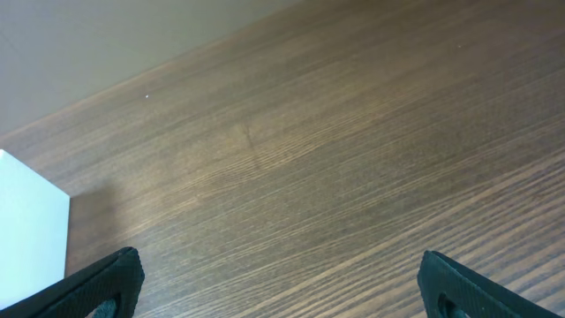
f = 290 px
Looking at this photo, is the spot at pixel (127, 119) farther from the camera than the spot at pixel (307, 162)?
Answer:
Yes.
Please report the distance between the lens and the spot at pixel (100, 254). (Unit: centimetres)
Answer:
28.9
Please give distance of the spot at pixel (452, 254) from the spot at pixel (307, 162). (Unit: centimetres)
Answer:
14.9
